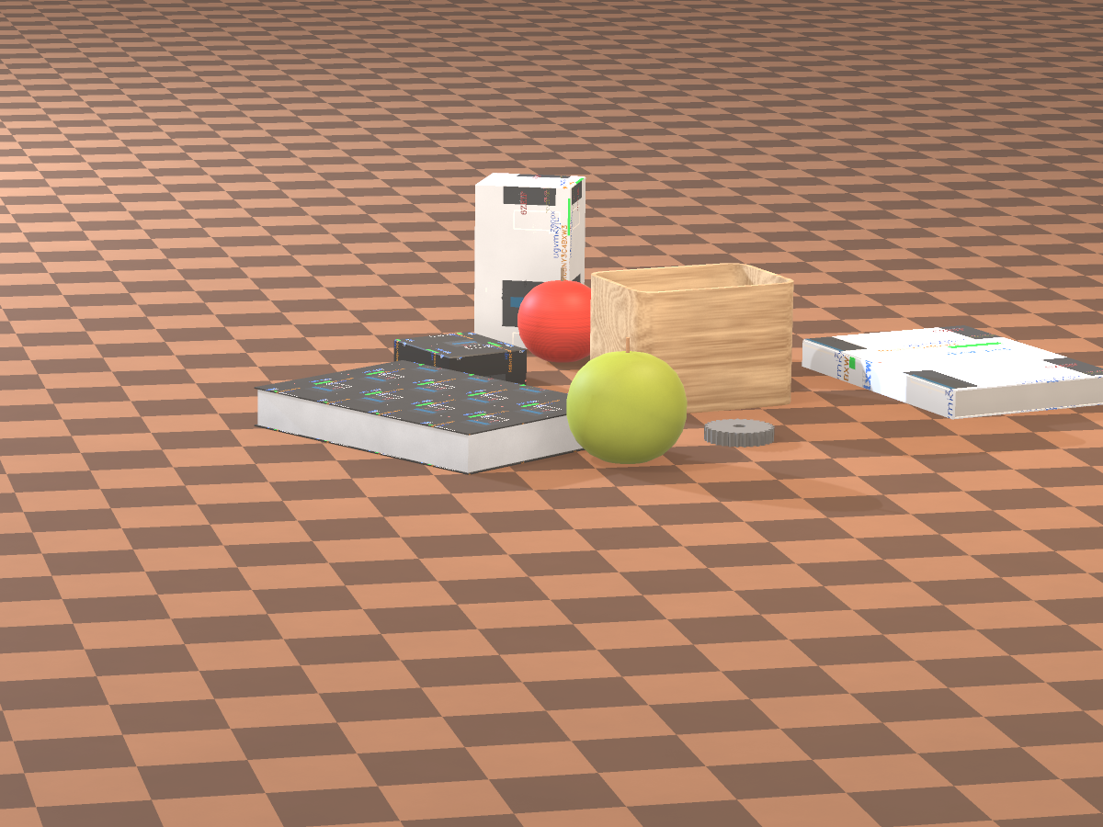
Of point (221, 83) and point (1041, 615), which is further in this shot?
point (221, 83)

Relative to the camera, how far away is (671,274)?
276.9 cm

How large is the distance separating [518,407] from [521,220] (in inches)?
14.16

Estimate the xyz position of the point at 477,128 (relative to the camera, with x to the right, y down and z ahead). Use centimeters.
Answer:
(-8.1, -31.4, 417.7)

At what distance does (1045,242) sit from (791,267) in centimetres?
28.6

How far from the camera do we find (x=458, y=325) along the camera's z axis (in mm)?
3017

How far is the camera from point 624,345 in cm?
269.1

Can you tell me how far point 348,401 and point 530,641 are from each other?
53.0 cm

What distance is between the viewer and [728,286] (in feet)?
9.155

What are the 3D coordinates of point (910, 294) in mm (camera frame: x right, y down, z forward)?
(301, -100, 3180)

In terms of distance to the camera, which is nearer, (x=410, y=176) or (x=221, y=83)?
(x=410, y=176)

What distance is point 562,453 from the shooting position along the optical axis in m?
2.557

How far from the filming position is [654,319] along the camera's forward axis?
8.758 feet

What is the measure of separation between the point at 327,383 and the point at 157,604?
506 millimetres

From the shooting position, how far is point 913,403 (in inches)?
107.50

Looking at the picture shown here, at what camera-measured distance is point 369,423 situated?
2.556 meters

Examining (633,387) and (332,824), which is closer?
(332,824)

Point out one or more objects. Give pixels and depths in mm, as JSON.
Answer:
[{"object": "gear", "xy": [739, 433], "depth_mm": 2586}]
